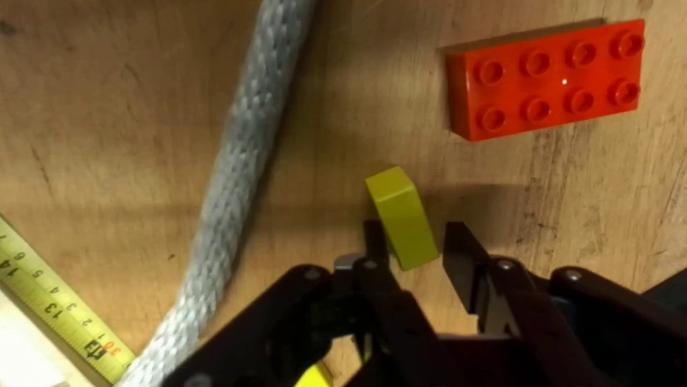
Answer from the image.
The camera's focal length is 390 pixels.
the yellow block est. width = 17 millimetres
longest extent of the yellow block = 41 millimetres
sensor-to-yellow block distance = 150 millimetres
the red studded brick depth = 139 millimetres
